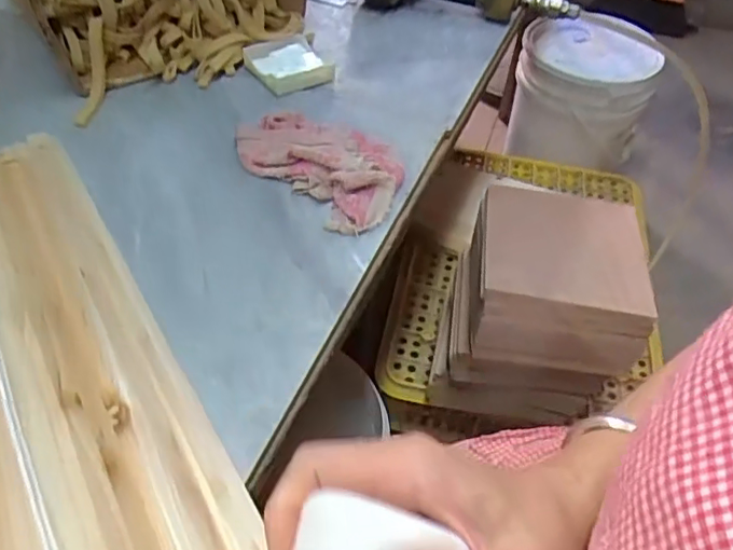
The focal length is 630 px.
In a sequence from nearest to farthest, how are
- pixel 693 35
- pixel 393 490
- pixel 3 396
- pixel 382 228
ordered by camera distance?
1. pixel 393 490
2. pixel 3 396
3. pixel 382 228
4. pixel 693 35

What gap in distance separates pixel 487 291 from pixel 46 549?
0.467 meters

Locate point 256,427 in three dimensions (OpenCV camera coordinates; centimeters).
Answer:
(-6.7, 9.3, 38.0)

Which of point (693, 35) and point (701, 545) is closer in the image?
point (701, 545)

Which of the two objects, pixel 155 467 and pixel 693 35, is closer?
pixel 155 467

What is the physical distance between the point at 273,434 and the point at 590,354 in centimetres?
43.0

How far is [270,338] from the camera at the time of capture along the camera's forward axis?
0.420 meters

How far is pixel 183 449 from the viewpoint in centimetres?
35.0

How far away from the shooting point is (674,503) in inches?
6.65

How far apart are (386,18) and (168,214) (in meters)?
0.397

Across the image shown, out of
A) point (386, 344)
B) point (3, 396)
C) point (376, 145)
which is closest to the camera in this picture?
point (3, 396)

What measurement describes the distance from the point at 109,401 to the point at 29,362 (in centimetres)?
4.5

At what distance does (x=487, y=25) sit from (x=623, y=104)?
69.0 centimetres

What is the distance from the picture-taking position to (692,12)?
6.970 feet

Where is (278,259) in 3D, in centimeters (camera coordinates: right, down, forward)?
(-6.7, -1.2, 47.6)

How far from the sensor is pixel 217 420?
37.9 cm

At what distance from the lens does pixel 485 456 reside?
43.0 cm

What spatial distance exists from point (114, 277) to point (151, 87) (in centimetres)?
26.4

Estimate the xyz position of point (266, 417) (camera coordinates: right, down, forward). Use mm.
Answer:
(-61, 88, 385)

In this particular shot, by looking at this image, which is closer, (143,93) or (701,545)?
(701,545)

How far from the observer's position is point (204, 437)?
0.365 m

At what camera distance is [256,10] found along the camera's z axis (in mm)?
673

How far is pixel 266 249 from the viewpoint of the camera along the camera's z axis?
1.592 feet
